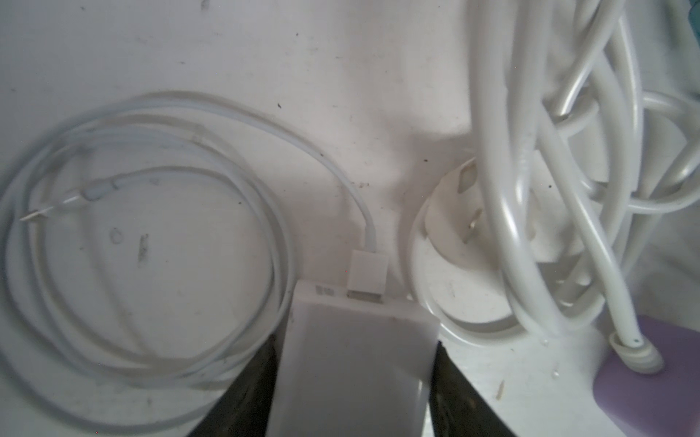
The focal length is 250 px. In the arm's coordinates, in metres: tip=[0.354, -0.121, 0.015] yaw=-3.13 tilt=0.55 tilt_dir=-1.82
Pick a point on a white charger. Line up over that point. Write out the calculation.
White charger: pixel (352, 378)
Going straight down, the gripper lands at: (346, 355)
Error right in the picture ≈ -0.001 m
Error up in the picture ≈ 0.003 m
Picture right, in the arm's axes = (cos(yaw), sin(yaw)) = (cos(-3.13), sin(-3.13)) = (-1.000, -0.012)
Picture up, in the arm's axes = (-sin(yaw), cos(yaw)) = (0.012, -1.000)
Move = error right * picture right + error up * picture up = -0.001 * (-1.000, -0.012) + 0.003 * (0.012, -1.000) = (0.001, -0.003) m
Goal = tip + move = (0.354, -0.121) + (0.001, -0.003) = (0.355, -0.124) m
Length of the move = sqrt(0.001^2 + (-0.003)^2) = 0.003 m
Lined up to begin with (within 0.02 m)? 0.003 < 0.02, so yes
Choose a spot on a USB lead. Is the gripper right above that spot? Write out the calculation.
USB lead: pixel (369, 227)
Going straight down, the gripper lands at: (346, 355)
Error right in the picture ≈ 0.011 m
Error up in the picture ≈ 0.046 m
Picture right, in the arm's axes = (cos(yaw), sin(yaw)) = (cos(-3.13), sin(-3.13)) = (-1.000, -0.012)
Picture up, in the arm's axes = (-sin(yaw), cos(yaw)) = (0.012, -1.000)
Move = error right * picture right + error up * picture up = 0.011 * (-1.000, -0.012) + 0.046 * (0.012, -1.000) = (-0.010, -0.046) m
Goal = tip + move = (0.354, -0.121) + (-0.010, -0.046) = (0.344, -0.167) m
Length of the move = sqrt((-0.010)^2 + (-0.046)^2) = 0.047 m
Lined up (within 0.02 m)? 0.047 >= 0.02, so no
